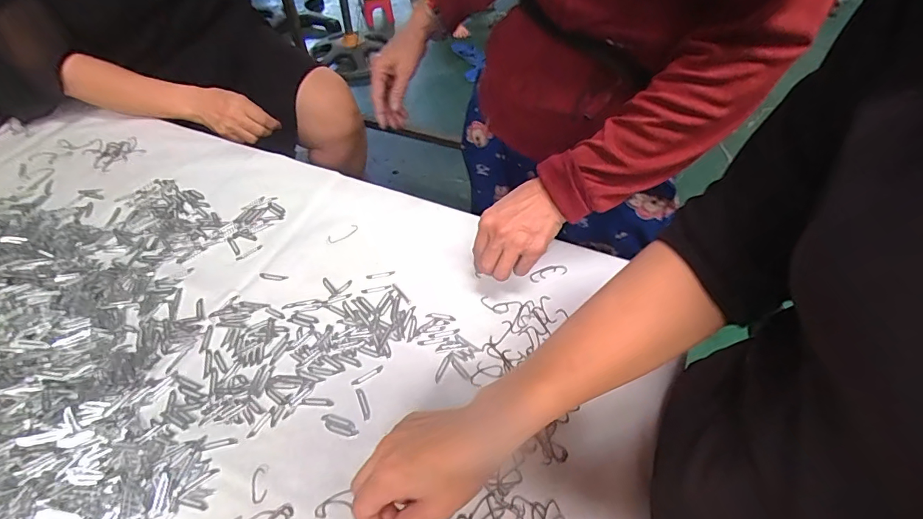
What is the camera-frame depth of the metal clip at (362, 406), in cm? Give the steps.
Edges: (358, 388), (368, 420)
Actual size across the line of sight ≈ 3.2 cm
Size in pixels = √((368 - 358)² + (420 - 388)²) = 34 px
Focal length ≈ 450 px
Depth = focal length · actual size / size in pixels = 450 · 3.2 / 34 = 42.4 cm
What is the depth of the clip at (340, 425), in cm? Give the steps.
Edges: (321, 418), (359, 432)
Actual size across the line of sight ≈ 3.8 cm
Size in pixels = √((359 - 321)² + (432 - 418)²) = 40 px
Depth = focal length · actual size / size in pixels = 450 · 3.8 / 40 = 42.8 cm
